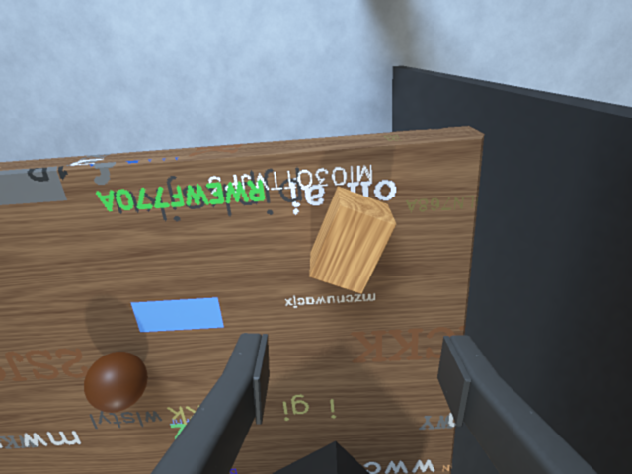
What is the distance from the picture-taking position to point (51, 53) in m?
0.812

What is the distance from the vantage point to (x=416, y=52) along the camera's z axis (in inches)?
31.72

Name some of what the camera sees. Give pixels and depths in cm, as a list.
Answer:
- block (351, 240): 21.9 cm
- ball (116, 381): 26.2 cm

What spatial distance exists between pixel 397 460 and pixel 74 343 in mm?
273

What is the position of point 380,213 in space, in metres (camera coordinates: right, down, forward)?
(0.036, -0.013, 0.221)

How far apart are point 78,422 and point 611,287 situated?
385 millimetres

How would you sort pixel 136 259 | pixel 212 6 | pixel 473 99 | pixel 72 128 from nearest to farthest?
pixel 136 259 < pixel 473 99 < pixel 212 6 < pixel 72 128

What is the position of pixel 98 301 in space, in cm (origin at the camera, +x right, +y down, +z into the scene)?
(-14.9, 4.4, 27.5)

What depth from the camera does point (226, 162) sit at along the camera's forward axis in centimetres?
23.4

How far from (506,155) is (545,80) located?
25.37 inches

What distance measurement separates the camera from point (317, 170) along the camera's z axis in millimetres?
235

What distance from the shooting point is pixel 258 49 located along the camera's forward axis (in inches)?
31.72

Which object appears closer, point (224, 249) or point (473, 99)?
point (224, 249)

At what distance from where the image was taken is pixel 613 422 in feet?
0.713

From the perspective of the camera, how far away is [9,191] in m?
0.242

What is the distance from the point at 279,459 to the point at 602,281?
10.92 inches

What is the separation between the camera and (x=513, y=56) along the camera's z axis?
2.649ft

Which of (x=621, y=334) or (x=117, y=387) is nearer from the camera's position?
(x=621, y=334)
